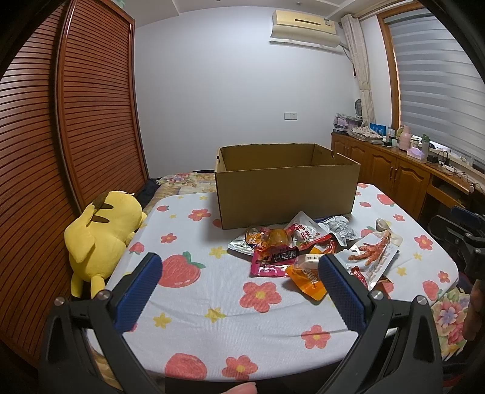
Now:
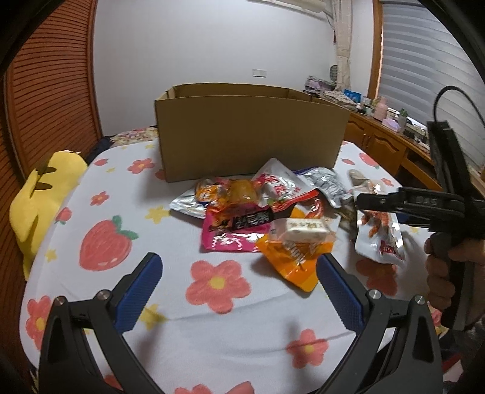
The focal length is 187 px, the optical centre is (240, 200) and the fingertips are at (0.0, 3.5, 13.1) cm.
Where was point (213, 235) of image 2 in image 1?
[259, 266]
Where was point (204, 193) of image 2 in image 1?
[251, 238]
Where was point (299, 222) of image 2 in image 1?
[313, 256]
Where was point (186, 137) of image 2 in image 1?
[238, 198]
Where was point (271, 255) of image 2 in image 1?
[294, 278]
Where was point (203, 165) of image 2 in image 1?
[250, 217]
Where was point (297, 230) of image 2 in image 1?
[311, 261]
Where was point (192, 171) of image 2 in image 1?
[242, 222]
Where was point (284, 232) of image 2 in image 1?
[303, 262]
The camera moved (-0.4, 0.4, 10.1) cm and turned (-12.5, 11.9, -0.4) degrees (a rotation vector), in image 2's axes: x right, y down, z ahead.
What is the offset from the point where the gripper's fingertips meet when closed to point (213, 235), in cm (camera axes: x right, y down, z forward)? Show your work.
Same point in image 1: (259, 266)
Lens distortion: too large to triangulate
Estimated depth ≈ 18.3 cm
Right of the camera = (x - centre x) * depth / focal length = (213 - 240) * 18.3 / 187 = -2.6 cm
Down from the camera = (y - centre y) * depth / focal length = (235 - 200) * 18.3 / 187 = 3.4 cm
From the fingertips = (right, down, depth) - fingertips = (-2.6, 3.4, 18.3) - (0.0, 3.5, 13.1) = (-2.6, -0.1, 5.2) cm
Between the fingers? no
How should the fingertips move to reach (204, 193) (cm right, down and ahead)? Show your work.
Same point in image 1: (251, 238)
Lens distortion: small
Corrected for the turn = (251, 238) rotated by (12.5, -11.9, 0.4) degrees = (212, 197)
Parallax in x = 212 - 204 = 8 px, too small to triangulate
Estimated depth ≈ 22.0 cm
Right of the camera ≈ -4.4 cm
Down from the camera ≈ -0.9 cm
From the fingertips = (right, down, depth) - fingertips = (-4.4, -0.9, 22.0) - (0.0, 3.5, 13.1) = (-4.4, -4.4, 8.9) cm
Between the fingers? no
